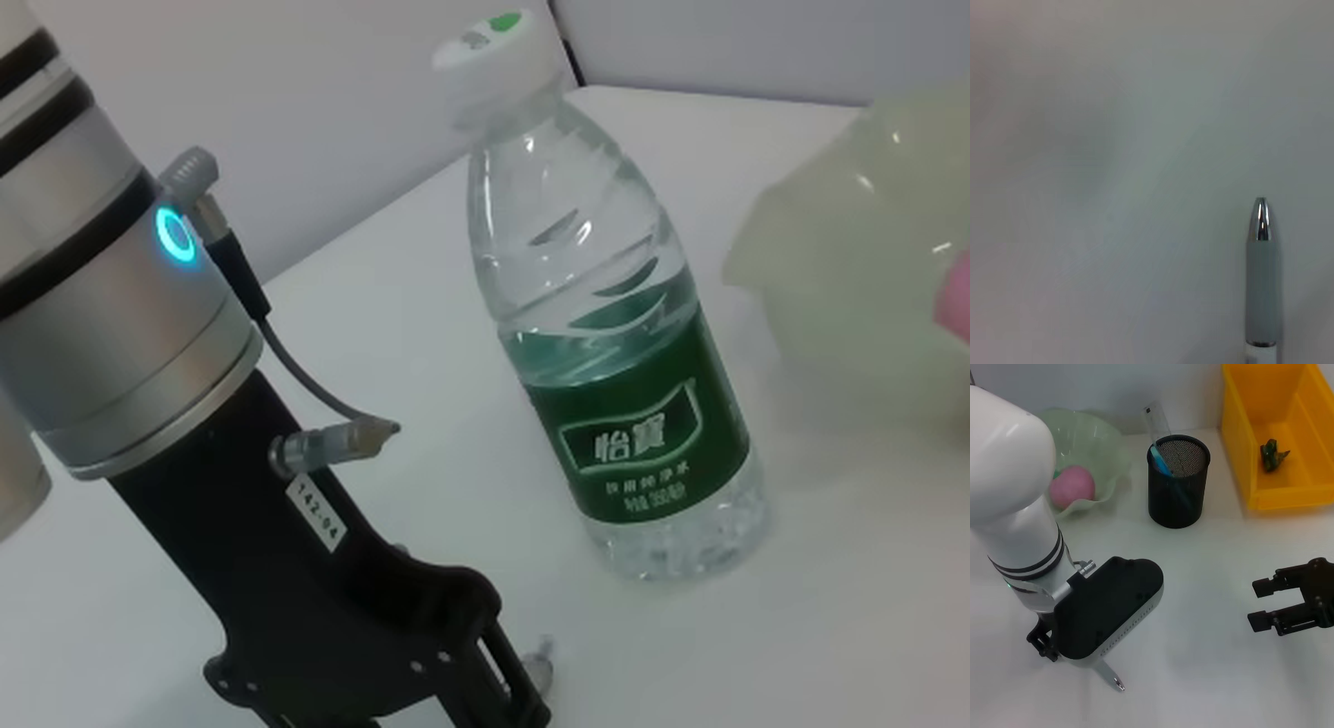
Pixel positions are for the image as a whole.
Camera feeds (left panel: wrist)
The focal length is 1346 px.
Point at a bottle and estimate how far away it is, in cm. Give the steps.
Pixel: (609, 336)
Edge pixels: (500, 336), (687, 262)
Size in the image = √((687 − 500)² + (336 − 262)²) = 201 px
Actual size ≈ 5.8 cm
Depth = focal length × actual size ÷ size in the image = 1346 × 5.8 ÷ 201 = 38.8 cm
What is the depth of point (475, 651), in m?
0.327
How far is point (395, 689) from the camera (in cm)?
33.3
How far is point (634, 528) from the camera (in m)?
0.424
